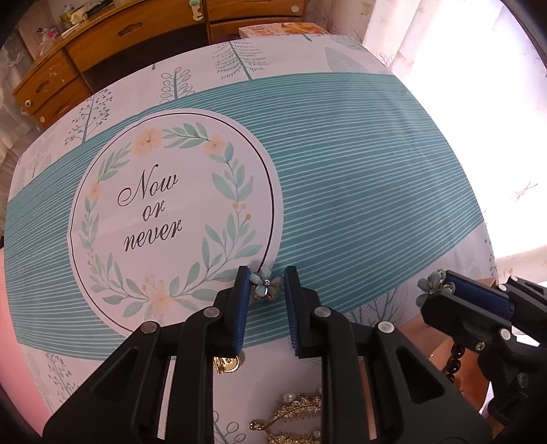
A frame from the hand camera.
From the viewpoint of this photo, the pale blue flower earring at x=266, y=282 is 12.9 cm away.
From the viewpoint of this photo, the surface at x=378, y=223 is 14.6 cm away.
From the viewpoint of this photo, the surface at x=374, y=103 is 18.7 cm away.
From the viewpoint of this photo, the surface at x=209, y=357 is 6.1 cm away.
